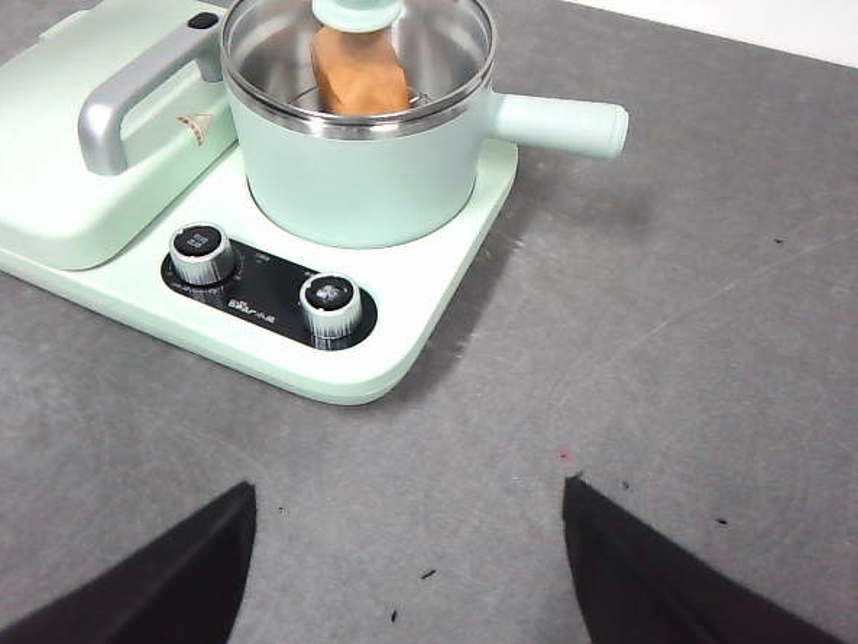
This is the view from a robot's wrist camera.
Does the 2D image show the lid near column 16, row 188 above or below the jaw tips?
above
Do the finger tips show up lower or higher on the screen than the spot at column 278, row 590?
higher
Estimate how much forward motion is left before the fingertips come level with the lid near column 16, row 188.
0.280 meters
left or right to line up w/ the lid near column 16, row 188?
left
